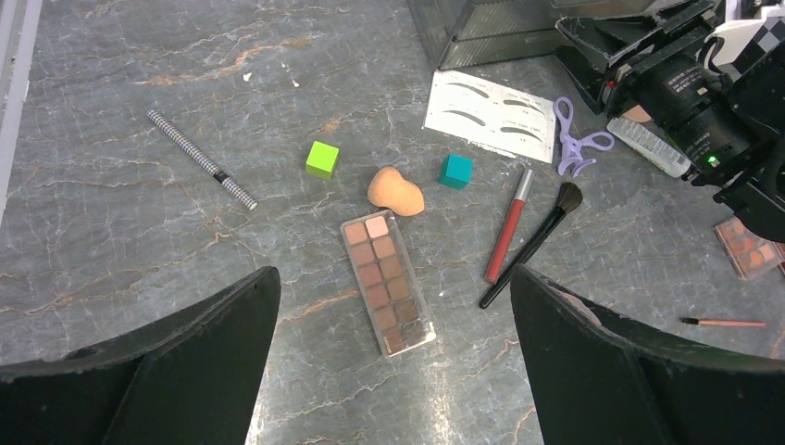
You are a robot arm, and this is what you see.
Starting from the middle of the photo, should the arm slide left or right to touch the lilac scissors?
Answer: right
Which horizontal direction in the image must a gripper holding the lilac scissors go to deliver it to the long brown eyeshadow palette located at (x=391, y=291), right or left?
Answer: left
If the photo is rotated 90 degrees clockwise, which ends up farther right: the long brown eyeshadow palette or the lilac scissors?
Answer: the lilac scissors
